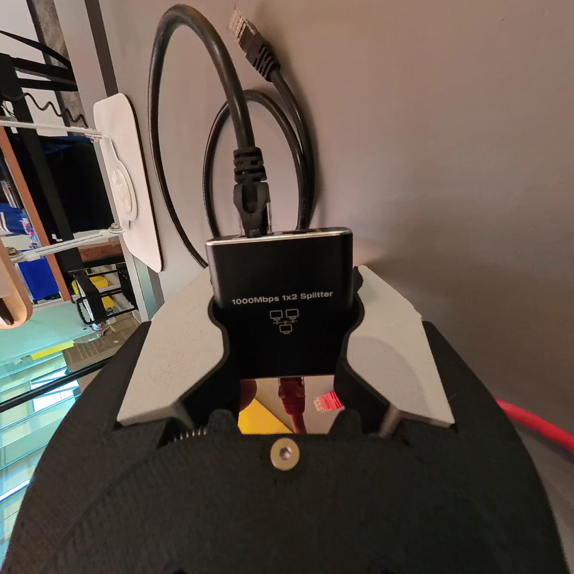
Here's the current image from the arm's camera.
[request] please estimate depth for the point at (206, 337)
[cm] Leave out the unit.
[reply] 8.1
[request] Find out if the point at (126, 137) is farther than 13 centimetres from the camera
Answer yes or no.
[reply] Yes.
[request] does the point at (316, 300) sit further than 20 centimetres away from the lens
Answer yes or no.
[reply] No.
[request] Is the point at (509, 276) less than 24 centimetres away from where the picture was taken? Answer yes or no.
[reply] Yes.
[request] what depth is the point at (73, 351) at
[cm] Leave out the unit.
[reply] 317.8
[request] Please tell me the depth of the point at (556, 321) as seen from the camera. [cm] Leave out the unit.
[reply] 9.2
